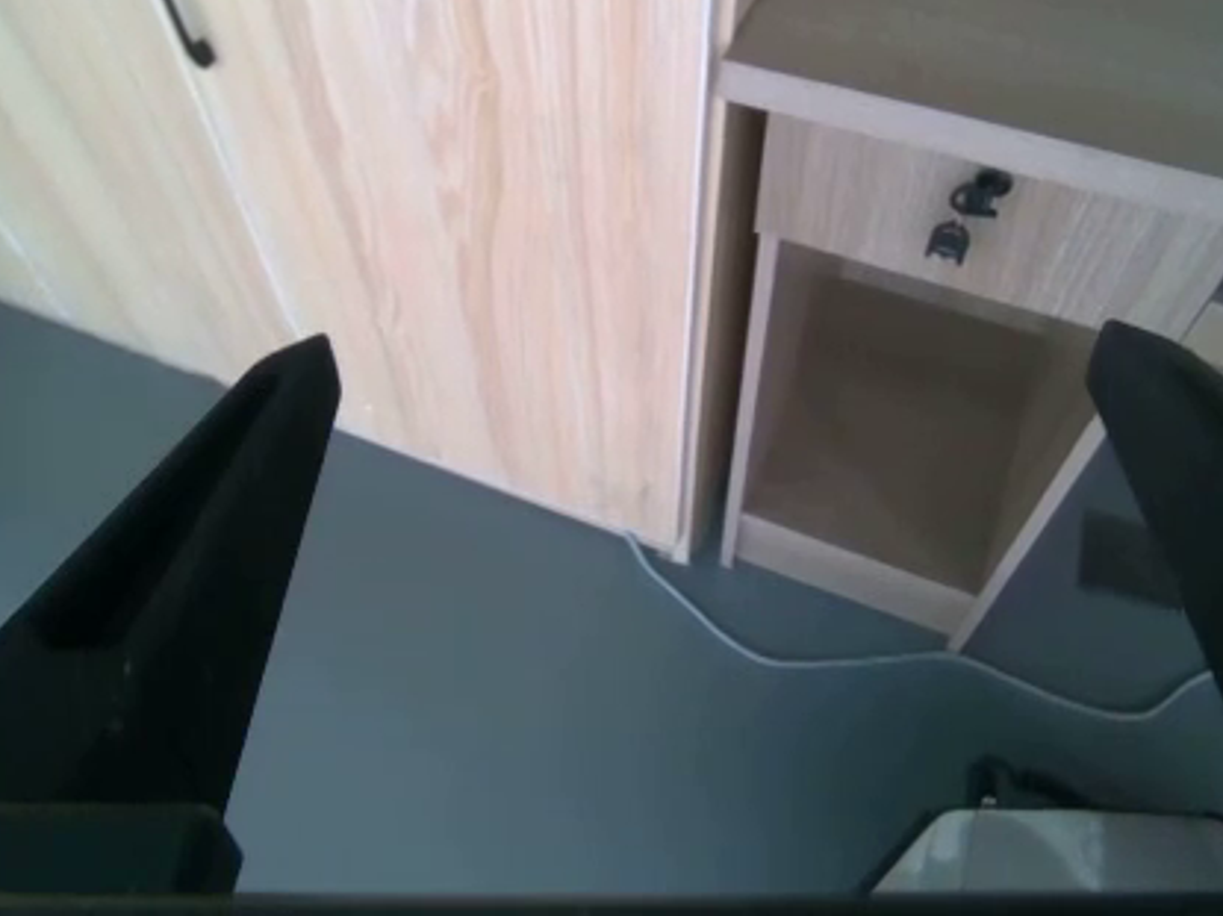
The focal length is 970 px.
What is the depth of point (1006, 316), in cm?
119.9
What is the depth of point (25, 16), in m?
0.805
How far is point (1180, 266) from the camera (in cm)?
59.9
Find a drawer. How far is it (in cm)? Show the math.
Position in the image: (1085, 257)
Opposite edges: (763, 168), (1209, 292)
Span in pixels = √((1209 - 763)² + (292 - 168)²) = 463 px
Physical span ≈ 29.4 cm
Depth = focal length × physical span / span in pixels = 970 × 29.4 / 463 = 61.6 cm
